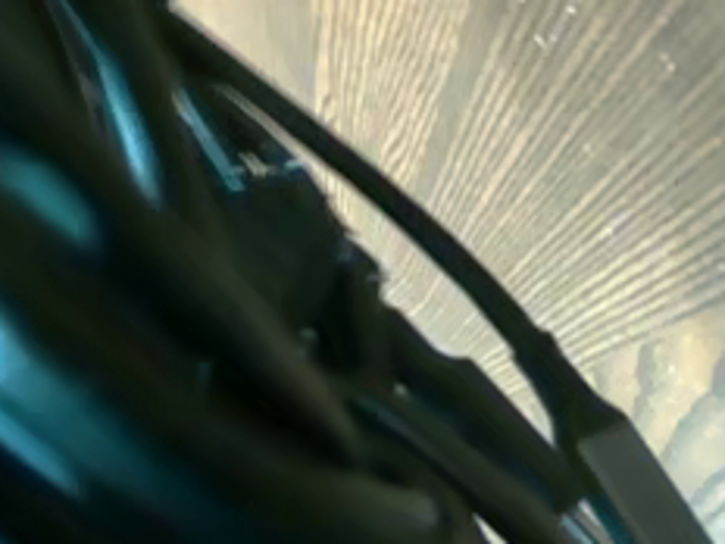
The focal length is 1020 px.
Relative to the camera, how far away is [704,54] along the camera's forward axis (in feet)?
0.580

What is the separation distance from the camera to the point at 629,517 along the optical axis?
13.5cm

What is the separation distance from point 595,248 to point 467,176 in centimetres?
7.1

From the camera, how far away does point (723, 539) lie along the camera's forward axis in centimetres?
29.6

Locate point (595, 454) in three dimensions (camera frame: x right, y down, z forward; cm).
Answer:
(3.2, 2.5, 13.8)

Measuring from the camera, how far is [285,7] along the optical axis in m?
0.413

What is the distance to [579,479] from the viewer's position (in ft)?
0.450

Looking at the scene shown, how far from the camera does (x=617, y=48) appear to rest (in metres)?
0.201

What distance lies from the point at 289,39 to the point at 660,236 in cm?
24.9

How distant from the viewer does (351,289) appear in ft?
0.434

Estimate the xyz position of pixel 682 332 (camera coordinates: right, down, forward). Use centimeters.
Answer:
(7.8, 1.5, 24.5)

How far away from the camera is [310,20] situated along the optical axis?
1.281 feet

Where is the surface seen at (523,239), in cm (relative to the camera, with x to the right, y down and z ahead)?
(4.9, -1.0, 30.9)

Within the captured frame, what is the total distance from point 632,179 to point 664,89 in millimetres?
35

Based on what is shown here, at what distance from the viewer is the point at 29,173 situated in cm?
6.9

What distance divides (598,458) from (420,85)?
20.0cm
